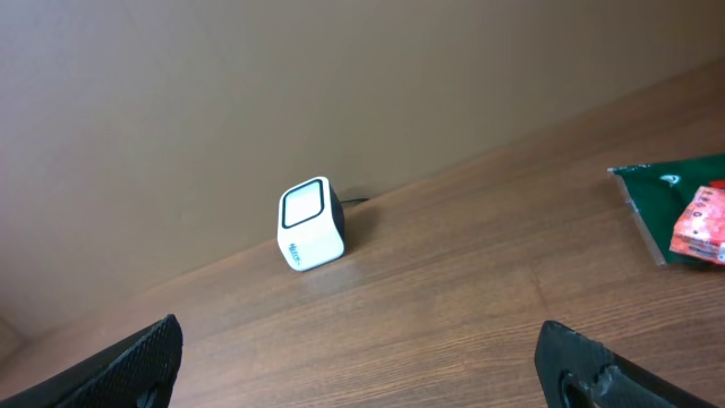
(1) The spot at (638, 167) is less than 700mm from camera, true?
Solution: Yes.
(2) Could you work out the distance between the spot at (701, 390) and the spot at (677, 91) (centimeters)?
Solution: 45
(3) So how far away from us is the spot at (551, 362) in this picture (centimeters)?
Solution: 9
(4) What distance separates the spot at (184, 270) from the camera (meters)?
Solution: 0.75
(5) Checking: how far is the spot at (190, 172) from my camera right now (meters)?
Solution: 0.65
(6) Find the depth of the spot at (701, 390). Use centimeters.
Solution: 21
